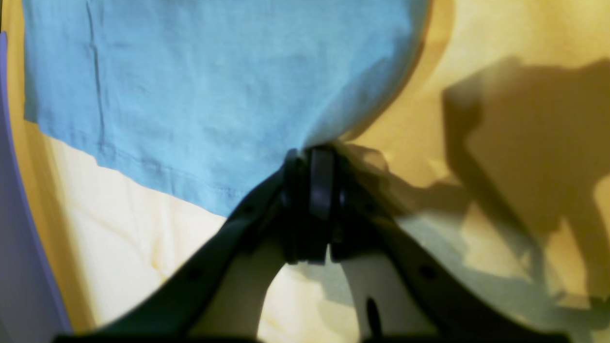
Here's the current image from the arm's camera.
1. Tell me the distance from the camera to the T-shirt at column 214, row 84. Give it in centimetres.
roughly 14.0 cm
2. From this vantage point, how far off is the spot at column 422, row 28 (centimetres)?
roughly 8.7 cm
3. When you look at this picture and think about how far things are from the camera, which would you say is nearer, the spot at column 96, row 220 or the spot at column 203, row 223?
the spot at column 203, row 223
